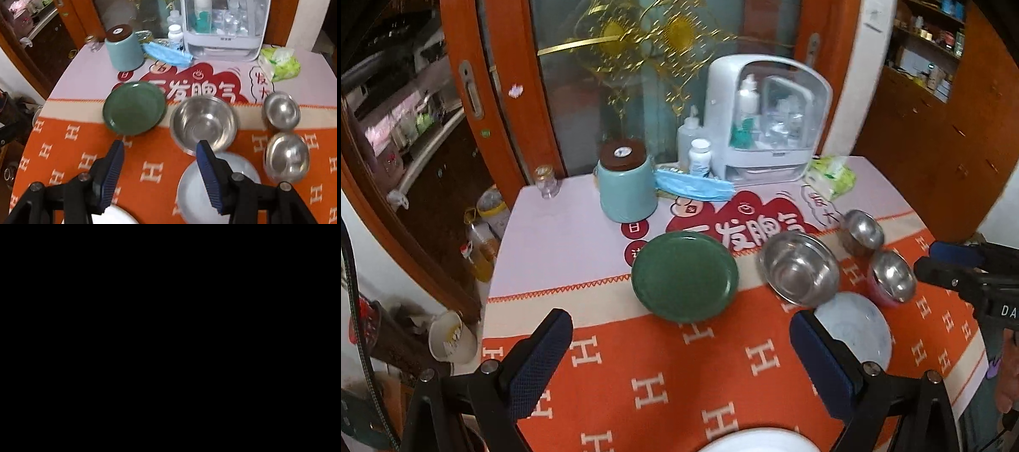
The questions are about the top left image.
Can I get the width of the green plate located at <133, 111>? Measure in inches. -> Approximately 7.2 in
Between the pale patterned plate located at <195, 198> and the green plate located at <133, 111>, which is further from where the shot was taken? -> The green plate
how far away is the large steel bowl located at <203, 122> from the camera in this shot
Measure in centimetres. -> Approximately 41.7 cm
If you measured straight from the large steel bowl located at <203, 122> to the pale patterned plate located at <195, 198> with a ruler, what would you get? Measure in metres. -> Approximately 0.187 m
